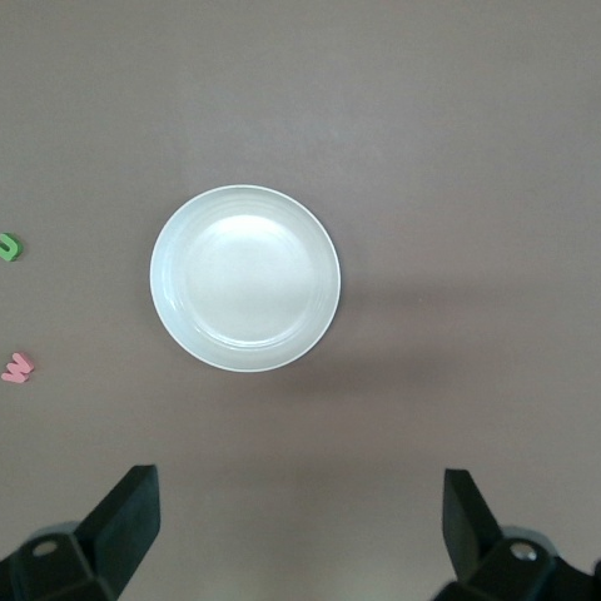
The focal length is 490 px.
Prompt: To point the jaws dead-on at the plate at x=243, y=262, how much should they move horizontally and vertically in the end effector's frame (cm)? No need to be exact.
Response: The in-plane displacement from the gripper axis to the plate at x=243, y=262 amounts to 9 cm left and 6 cm up.

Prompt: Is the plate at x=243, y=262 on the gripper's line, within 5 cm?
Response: No

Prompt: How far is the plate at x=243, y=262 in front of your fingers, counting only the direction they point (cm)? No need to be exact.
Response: Along where the gripper points, the separation between its tips and the plate at x=243, y=262 is 37 cm.

